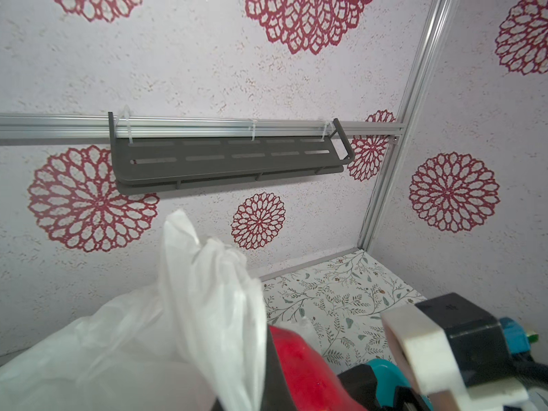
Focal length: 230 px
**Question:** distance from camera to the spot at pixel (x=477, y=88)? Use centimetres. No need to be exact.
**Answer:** The spot at pixel (x=477, y=88) sits about 60 centimetres away.

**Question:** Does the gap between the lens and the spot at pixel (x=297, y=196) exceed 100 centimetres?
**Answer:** no

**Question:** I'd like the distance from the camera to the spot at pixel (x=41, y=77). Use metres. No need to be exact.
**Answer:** It's roughly 0.31 metres from the lens.

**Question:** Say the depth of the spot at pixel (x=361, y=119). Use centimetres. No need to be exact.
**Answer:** 67 centimetres or so.

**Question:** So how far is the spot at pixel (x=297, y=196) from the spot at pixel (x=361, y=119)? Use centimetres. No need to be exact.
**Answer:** Just about 27 centimetres.

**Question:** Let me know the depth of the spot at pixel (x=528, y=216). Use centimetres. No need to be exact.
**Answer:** It's about 56 centimetres away.

